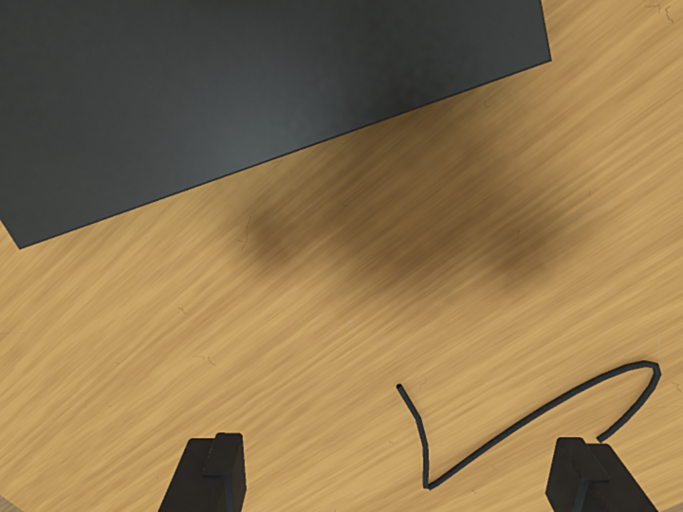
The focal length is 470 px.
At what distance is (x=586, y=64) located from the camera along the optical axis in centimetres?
17.0

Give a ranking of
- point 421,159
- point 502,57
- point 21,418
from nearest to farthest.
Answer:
1. point 502,57
2. point 421,159
3. point 21,418

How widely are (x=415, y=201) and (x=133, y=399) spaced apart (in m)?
0.176

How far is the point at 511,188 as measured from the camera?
189mm

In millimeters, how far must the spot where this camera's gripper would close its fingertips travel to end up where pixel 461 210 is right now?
104

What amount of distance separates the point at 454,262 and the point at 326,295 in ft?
0.191

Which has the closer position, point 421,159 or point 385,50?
point 385,50

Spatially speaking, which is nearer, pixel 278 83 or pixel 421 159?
pixel 278 83

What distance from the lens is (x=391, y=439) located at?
242 mm

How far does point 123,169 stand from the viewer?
0.174 m

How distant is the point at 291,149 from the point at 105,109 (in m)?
0.067

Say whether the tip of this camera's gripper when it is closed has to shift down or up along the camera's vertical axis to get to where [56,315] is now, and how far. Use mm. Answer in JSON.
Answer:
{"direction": "up", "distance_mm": 30}

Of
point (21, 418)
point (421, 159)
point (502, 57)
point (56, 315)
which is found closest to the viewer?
point (502, 57)

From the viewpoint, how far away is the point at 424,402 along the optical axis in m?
0.232

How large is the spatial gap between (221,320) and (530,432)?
162 millimetres

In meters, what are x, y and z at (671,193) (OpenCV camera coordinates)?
(0.129, -0.024, 0.185)

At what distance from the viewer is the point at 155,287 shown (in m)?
0.218

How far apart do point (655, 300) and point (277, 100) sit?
178mm

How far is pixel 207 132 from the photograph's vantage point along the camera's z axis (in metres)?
0.167

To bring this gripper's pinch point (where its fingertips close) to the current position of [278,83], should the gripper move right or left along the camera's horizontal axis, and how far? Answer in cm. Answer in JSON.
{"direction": "left", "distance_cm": 3.7}

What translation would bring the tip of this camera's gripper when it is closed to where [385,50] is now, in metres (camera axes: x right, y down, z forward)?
(-0.002, -0.125, 0.019)

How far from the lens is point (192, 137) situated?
0.550 ft

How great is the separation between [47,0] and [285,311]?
144 millimetres

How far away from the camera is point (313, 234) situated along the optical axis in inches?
7.96

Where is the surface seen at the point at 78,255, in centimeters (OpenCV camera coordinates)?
(-12.0, 0.0, 21.4)

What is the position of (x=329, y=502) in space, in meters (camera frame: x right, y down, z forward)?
(-0.007, 0.137, 0.263)
